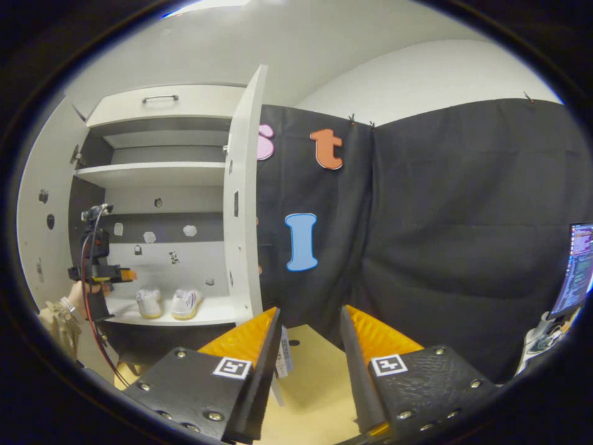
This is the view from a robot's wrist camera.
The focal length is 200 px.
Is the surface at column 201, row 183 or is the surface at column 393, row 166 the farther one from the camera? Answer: the surface at column 393, row 166
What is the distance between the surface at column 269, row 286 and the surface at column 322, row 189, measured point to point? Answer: 63.0 cm
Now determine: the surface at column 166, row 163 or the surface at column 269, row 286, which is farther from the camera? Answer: the surface at column 269, row 286
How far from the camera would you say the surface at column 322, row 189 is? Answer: 104.6 cm
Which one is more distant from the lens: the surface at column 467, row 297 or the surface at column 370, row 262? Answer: the surface at column 370, row 262
